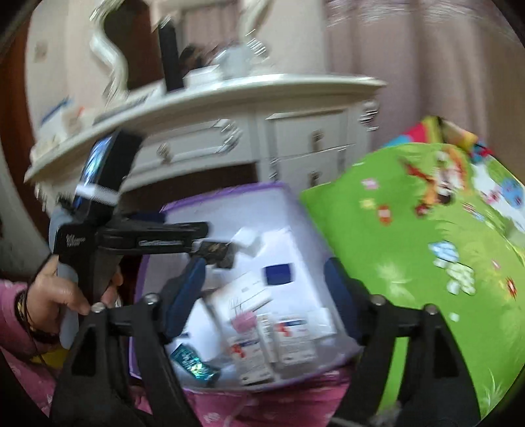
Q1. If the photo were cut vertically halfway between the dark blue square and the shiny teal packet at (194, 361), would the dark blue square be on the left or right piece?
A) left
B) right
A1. B) right

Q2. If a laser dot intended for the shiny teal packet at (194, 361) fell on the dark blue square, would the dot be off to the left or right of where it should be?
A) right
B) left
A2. A) right

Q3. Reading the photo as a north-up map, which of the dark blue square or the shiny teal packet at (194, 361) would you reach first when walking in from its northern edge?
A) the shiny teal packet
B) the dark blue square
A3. B) the dark blue square

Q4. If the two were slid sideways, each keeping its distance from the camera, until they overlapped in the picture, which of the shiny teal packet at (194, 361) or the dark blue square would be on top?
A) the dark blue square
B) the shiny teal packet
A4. B) the shiny teal packet

